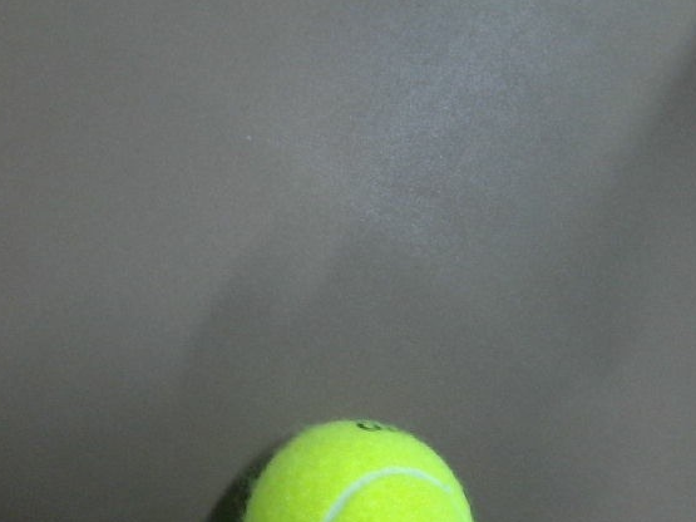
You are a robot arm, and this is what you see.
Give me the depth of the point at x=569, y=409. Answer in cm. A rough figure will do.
22 centimetres

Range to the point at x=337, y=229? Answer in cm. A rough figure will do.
22 centimetres

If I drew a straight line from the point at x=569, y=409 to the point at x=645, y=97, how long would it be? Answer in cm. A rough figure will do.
13 centimetres

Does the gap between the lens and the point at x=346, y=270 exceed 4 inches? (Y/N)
Y

